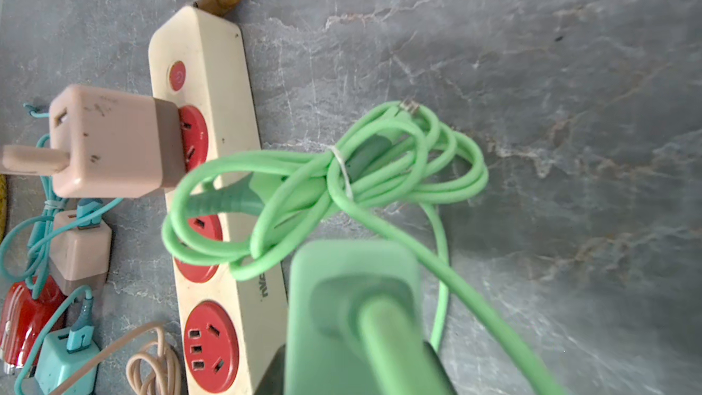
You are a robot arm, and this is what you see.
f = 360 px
Looking at the image, is the strip located at x=214, y=73 situated on the gripper's left or right?
Answer: left
